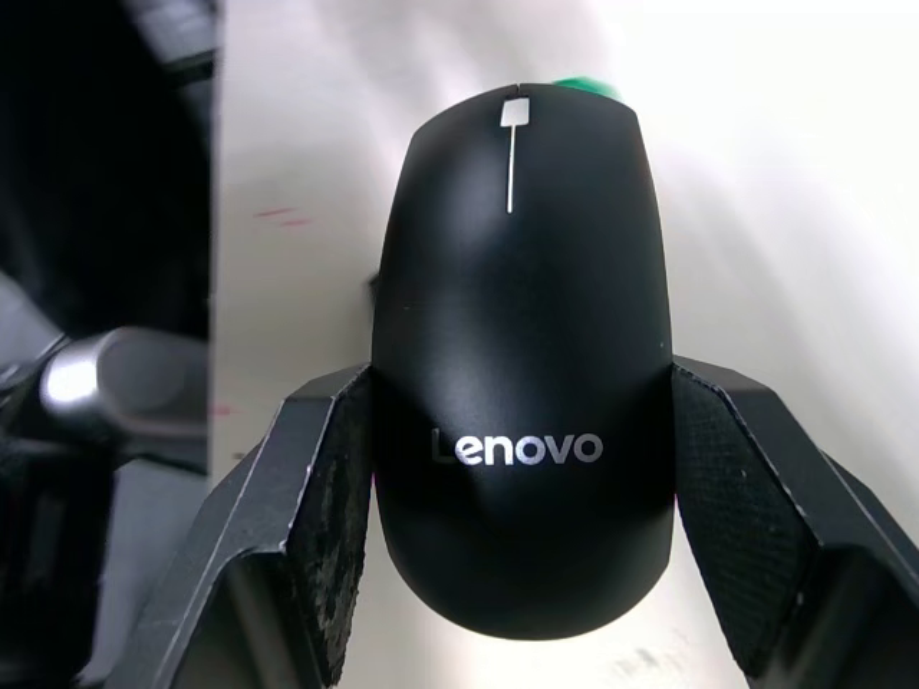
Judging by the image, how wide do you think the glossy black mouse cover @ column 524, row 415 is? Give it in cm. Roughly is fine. Looks like 5 centimeters.
